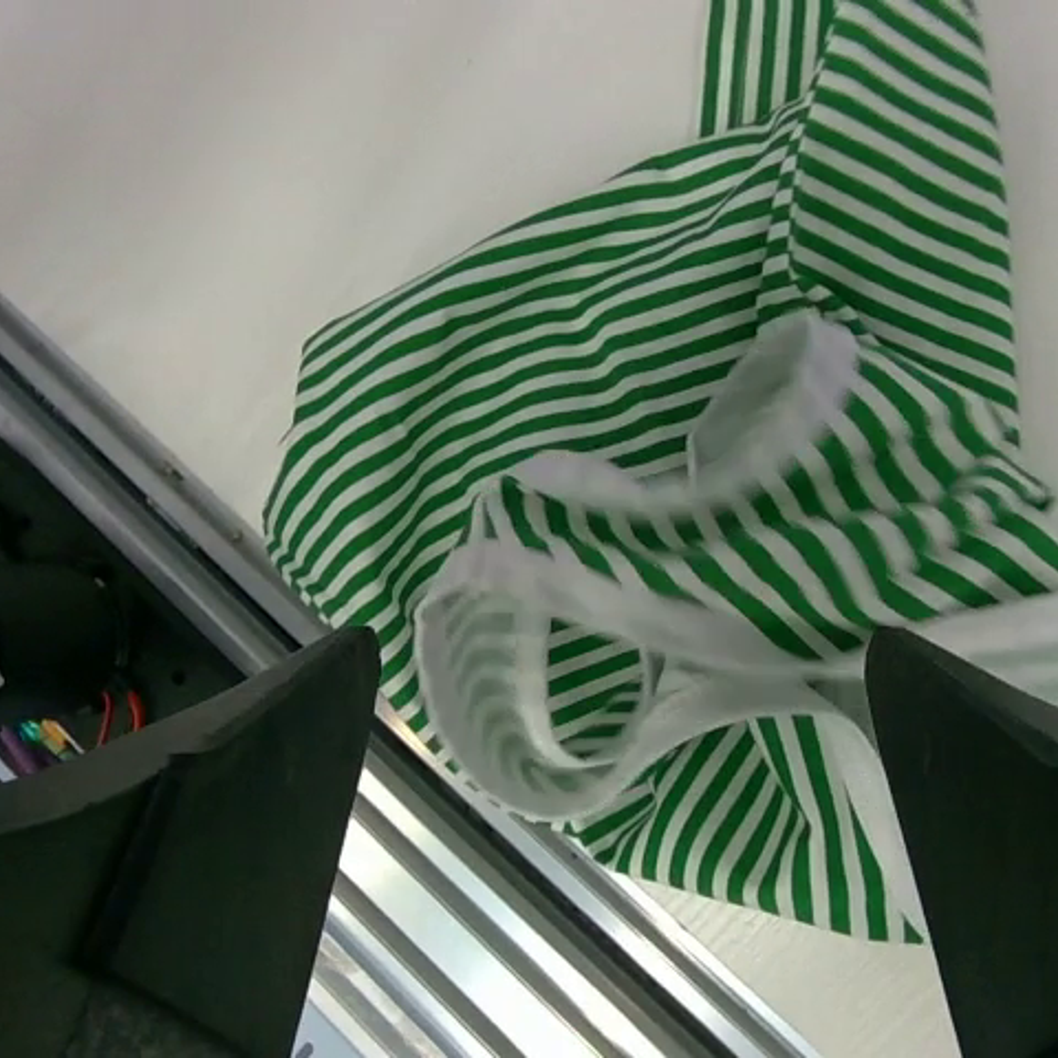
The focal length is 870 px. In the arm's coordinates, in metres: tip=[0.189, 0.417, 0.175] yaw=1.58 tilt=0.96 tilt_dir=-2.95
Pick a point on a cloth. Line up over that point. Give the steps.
Cloth: at (834, 210)
Going straight down, the gripper lands at: (683, 636)
Error right in the picture ≈ 0.036 m
Error up in the picture ≈ 0.128 m
Picture right, in the arm's axes = (cos(yaw), sin(yaw)) = (cos(1.58), sin(1.58)) = (-0.009, 1.000)
Picture up, in the arm's axes = (-sin(yaw), cos(yaw)) = (-1.000, -0.009)
Move = error right * picture right + error up * picture up = 0.036 * (-0.009, 1.000) + 0.128 * (-1.000, -0.009) = (-0.128, 0.035) m
Target = tip + move = (0.189, 0.417) + (-0.128, 0.035) = (0.061, 0.452) m
Length of the move = sqrt((-0.128)^2 + 0.035^2) = 0.133 m
Lined up to begin with (within 0.02 m)? 0.133 >= 0.02, so no
